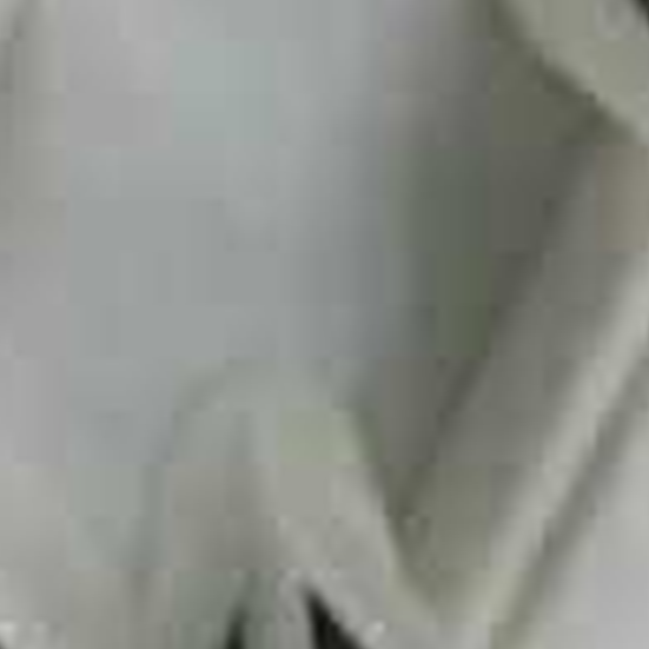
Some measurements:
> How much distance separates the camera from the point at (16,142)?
approximately 13 cm
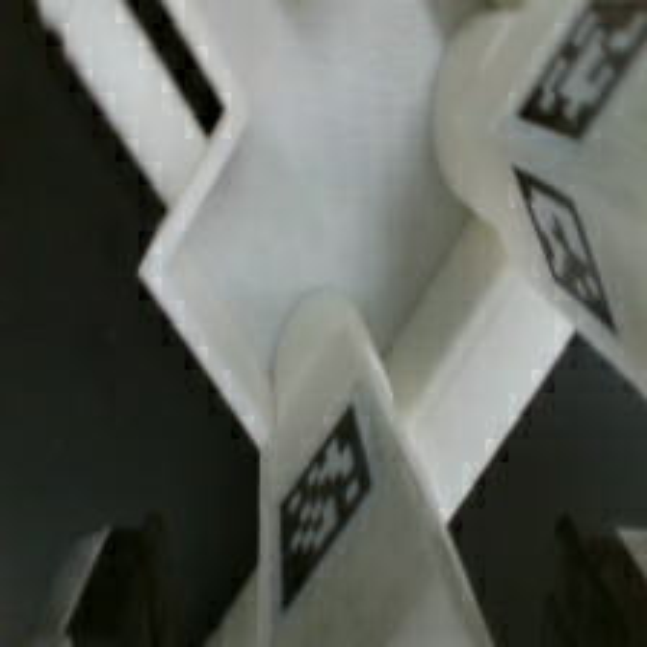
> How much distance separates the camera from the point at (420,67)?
approximately 14 cm
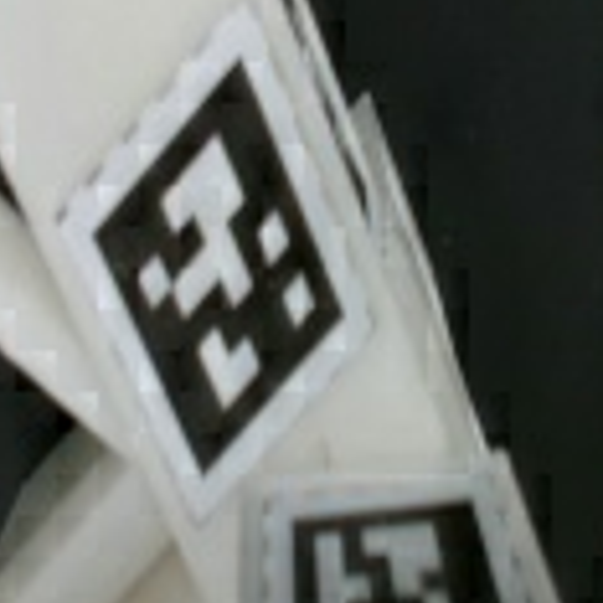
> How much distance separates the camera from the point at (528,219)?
approximately 19 cm
